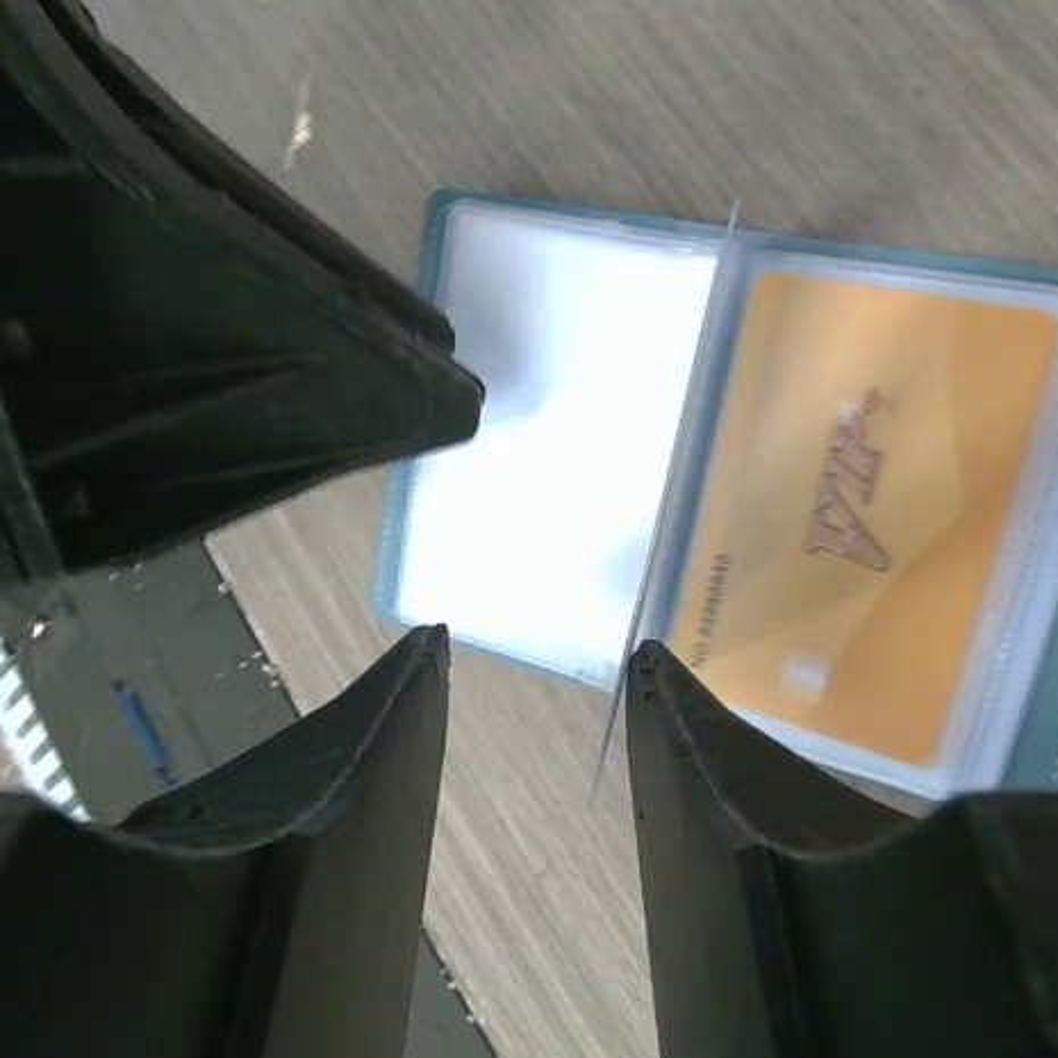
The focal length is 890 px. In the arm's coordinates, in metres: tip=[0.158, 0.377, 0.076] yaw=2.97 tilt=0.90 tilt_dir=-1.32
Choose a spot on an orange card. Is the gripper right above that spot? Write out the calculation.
Orange card: at (877, 503)
Where the gripper would land: (636, 615)
Error right in the picture ≈ 0.048 m
Error up in the picture ≈ 0.026 m
Picture right, in the arm's axes = (cos(yaw), sin(yaw)) = (cos(2.97), sin(2.97)) = (-0.985, 0.171)
Picture up, in the arm's axes = (-sin(yaw), cos(yaw)) = (-0.171, -0.985)
Move = error right × picture right + error up × picture up = 0.048 × (-0.985, 0.171) + 0.026 × (-0.171, -0.985) = (-0.052, -0.017) m
Goal = tip + move = (0.158, 0.377) + (-0.052, -0.017) = (0.106, 0.360) m
Distance to move = √((-0.052)² + (-0.017)²) = 0.055 m
Lined up (within 0.02 m)? 0.055 ≥ 0.02, so no
